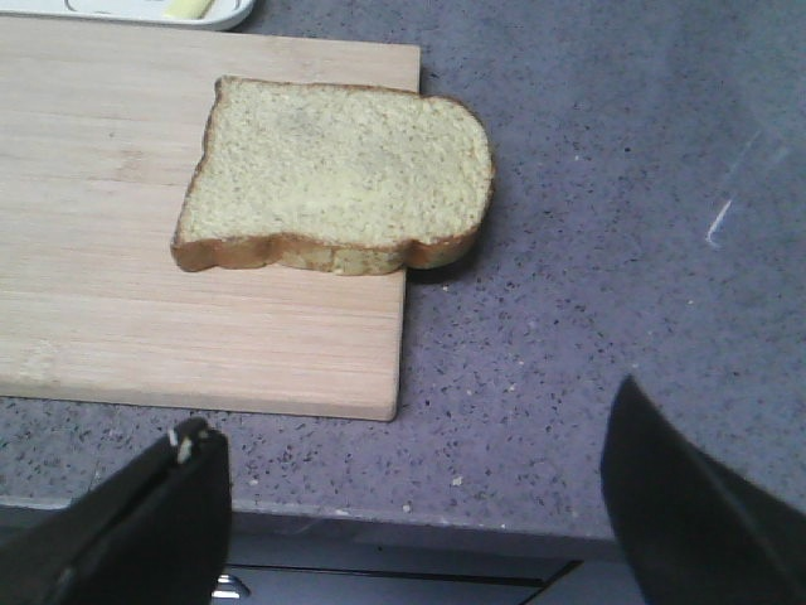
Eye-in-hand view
the wooden cutting board at pixel <102, 226> side relative to gripper (left/right) ... left
the wooden cutting board at pixel <102, 226> depth along approach from the gripper tips ... 0.184 meters
move to the plain bread at pixel <336, 177> in tool frame ... left by 0.034 meters; up by 0.017 meters; forward by 0.195 meters
